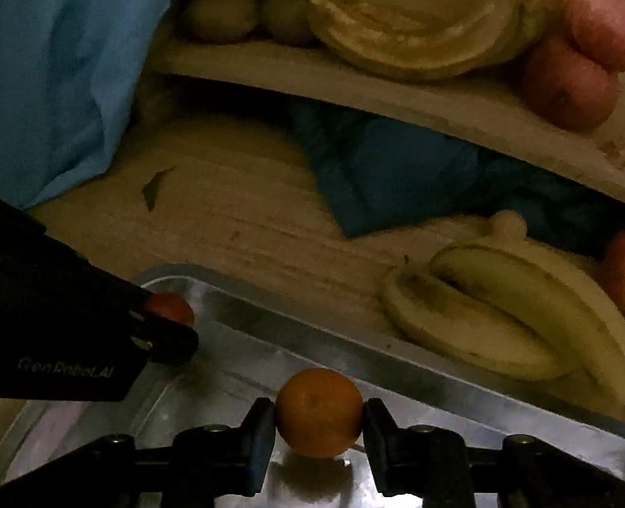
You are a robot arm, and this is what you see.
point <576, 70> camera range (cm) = 23
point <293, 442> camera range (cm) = 13
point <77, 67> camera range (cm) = 29
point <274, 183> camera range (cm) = 31
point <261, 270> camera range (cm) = 26
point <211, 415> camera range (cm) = 19
